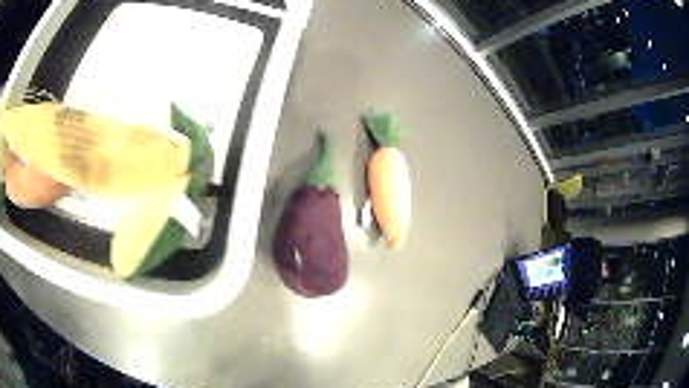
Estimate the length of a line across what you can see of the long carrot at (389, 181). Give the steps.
Physical size ≈ 21.4 cm
Edges: (383, 115), (395, 248)
Size in the image = √((395 - 383)² + (248 - 115)²) = 134 px
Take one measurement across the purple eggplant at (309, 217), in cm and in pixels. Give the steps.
Physical size ≈ 6.6 cm
Edges: (283, 221), (340, 213)
Size in the image = √((340 - 283)² + (221 - 213)²) = 58 px
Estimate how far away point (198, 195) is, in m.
0.18
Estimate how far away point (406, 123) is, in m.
0.42
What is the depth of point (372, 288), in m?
0.34
